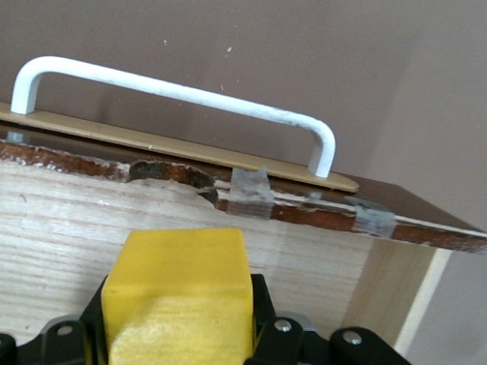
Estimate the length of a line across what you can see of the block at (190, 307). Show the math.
Actual size ≈ 5.0 cm
Edges: (102, 310), (253, 306)
Size in the image = √((253 − 102)² + (310 − 306)²) = 151 px
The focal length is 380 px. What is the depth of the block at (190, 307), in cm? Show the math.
Depth = focal length × actual size ÷ size in the image = 380 × 5.0 ÷ 151 = 12.6 cm
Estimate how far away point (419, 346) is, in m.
0.442
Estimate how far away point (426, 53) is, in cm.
33.9
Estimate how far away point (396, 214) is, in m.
0.179
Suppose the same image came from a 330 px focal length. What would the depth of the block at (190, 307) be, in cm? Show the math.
Depth = focal length × actual size ÷ size in the image = 330 × 5.0 ÷ 151 = 10.9 cm
